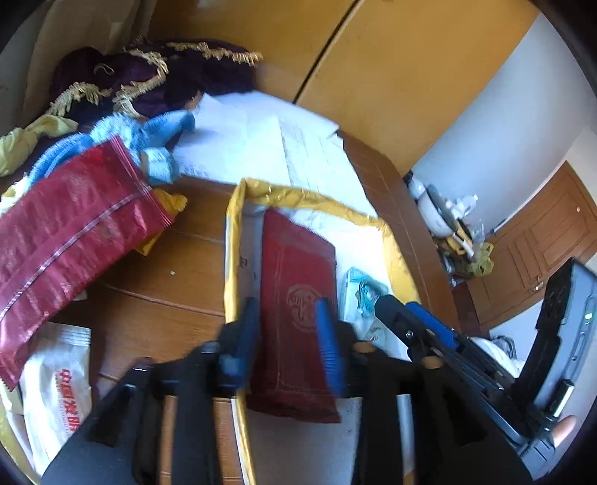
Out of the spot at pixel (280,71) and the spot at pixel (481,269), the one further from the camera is the spot at pixel (481,269).
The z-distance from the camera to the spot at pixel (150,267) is 15.3 cm.
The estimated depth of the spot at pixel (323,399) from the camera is 13.1 cm.
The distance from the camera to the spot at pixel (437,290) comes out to 32.4 cm.
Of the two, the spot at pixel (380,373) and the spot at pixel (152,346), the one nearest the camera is the spot at pixel (380,373).
